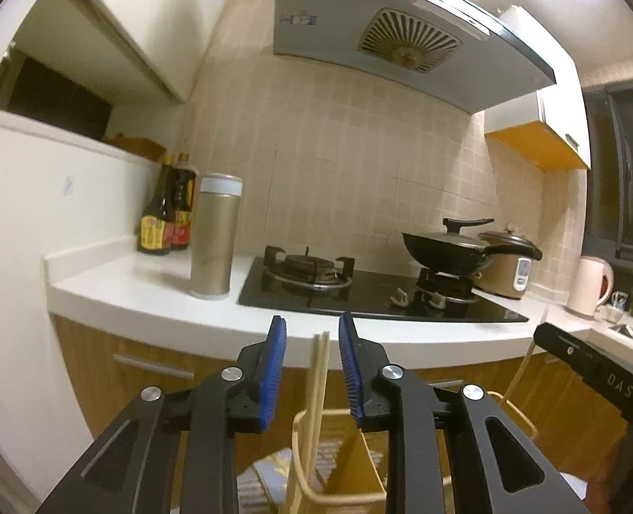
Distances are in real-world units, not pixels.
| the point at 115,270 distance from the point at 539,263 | 176 cm |
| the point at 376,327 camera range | 43 cm |
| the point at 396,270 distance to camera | 100 cm |
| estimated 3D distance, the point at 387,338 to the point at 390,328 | 5 cm |
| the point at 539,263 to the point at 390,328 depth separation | 67 cm |
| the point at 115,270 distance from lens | 43 cm |
